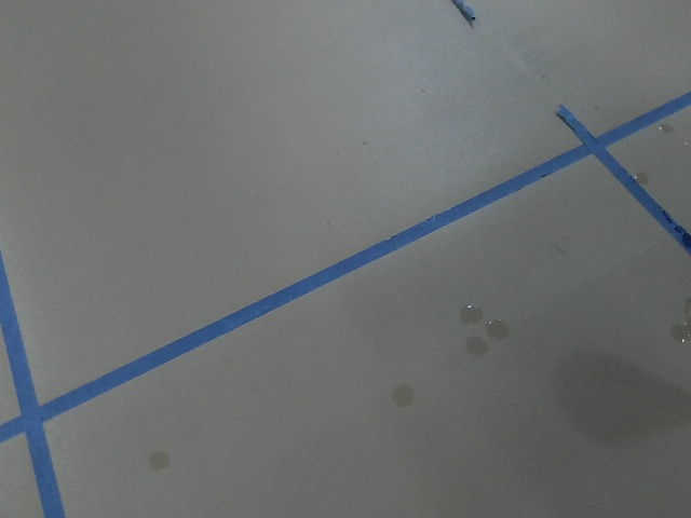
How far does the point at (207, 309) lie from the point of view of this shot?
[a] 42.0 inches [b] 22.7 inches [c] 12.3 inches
c

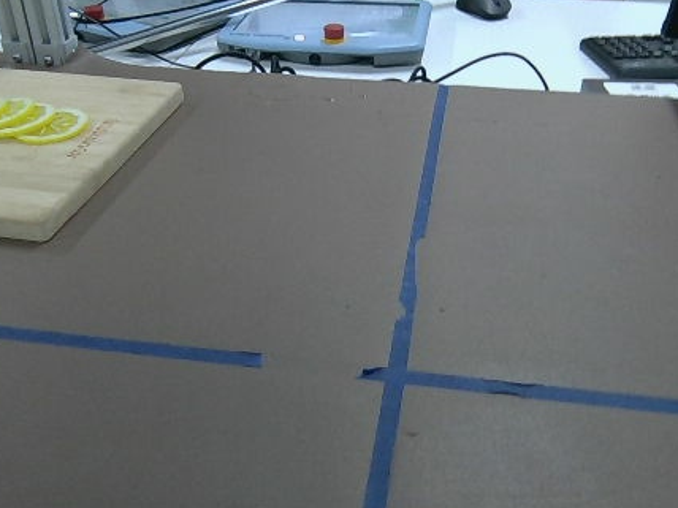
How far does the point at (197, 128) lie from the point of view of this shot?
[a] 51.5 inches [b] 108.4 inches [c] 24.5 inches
c

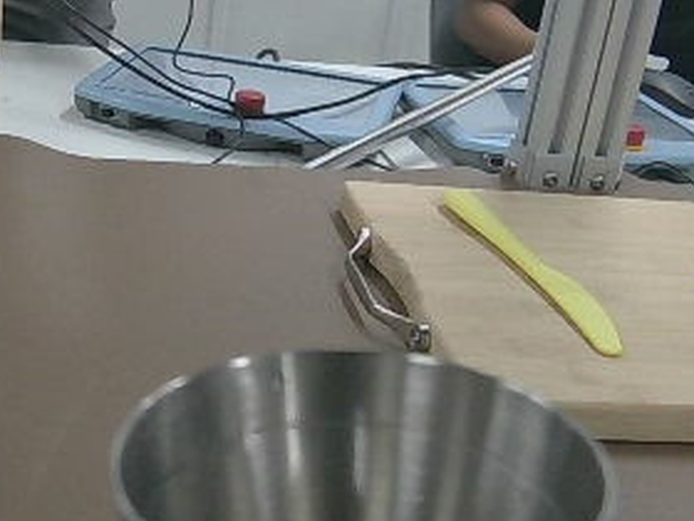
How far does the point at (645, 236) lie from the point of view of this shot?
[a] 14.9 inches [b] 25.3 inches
b

